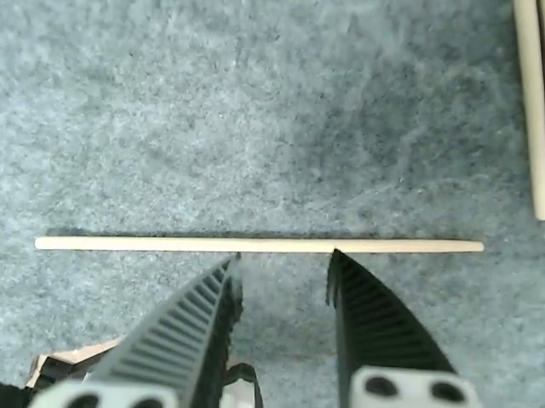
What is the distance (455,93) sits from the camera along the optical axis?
13.9cm

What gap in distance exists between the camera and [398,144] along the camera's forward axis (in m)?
0.149

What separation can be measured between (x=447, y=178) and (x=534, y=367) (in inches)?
5.57

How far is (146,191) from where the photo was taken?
0.160 metres

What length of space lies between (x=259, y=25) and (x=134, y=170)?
74mm

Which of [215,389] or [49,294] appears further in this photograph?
[49,294]

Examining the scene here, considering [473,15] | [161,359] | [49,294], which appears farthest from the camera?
[49,294]

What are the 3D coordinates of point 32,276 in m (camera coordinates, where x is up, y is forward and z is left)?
(-0.034, 0.184, 0.114)

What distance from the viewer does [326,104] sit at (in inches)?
5.56

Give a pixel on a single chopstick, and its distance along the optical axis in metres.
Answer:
[256, 244], 0.172 metres

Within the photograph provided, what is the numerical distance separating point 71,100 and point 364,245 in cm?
13.1

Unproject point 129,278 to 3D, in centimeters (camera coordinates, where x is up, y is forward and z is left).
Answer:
(-3.5, 18.4, 6.8)

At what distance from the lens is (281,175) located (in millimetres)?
156

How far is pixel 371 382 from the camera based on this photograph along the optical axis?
0.242ft

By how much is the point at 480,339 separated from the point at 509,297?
0.099ft

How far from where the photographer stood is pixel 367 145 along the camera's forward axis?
0.490ft

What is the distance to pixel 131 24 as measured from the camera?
12.9 cm

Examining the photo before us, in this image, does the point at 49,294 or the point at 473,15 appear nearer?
the point at 473,15
